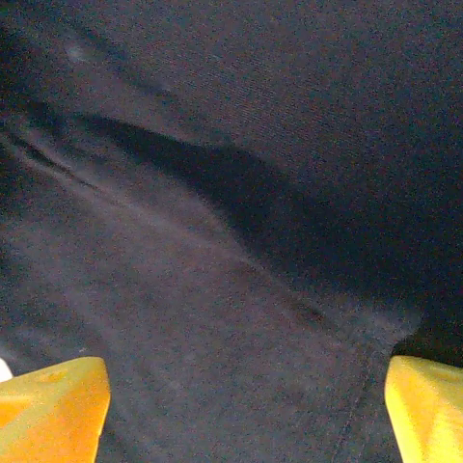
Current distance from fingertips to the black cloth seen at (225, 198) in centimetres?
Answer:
6.3 centimeters
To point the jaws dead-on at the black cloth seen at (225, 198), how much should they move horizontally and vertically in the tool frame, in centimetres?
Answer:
left: 0.7 centimeters, up: 2.5 centimeters
